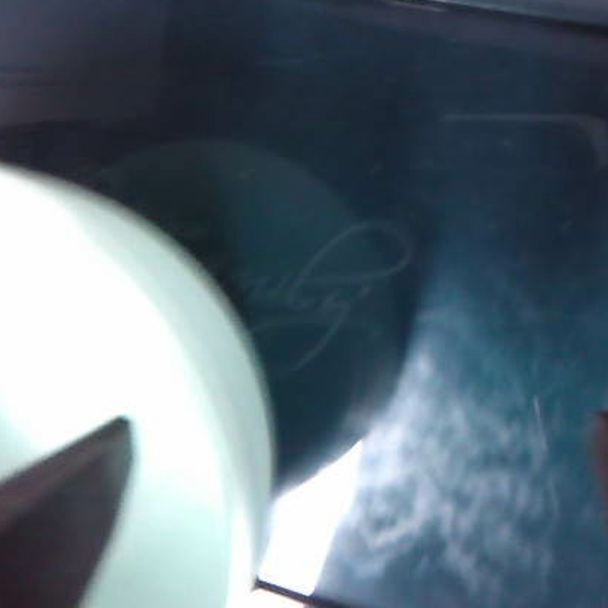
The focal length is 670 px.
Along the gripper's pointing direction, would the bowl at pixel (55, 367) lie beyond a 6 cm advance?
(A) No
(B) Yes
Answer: A
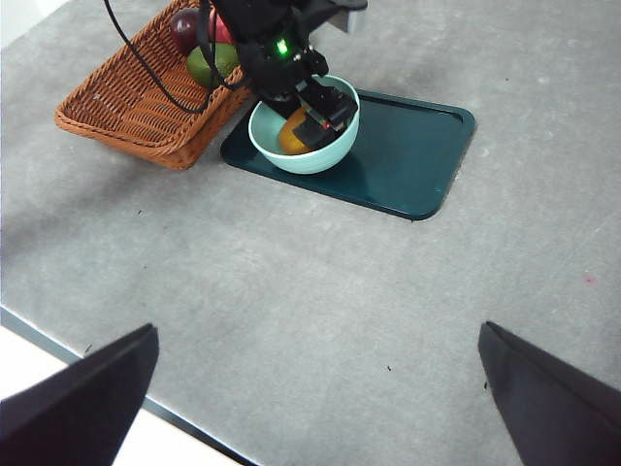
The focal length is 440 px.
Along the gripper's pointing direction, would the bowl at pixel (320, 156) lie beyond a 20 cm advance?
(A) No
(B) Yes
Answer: B
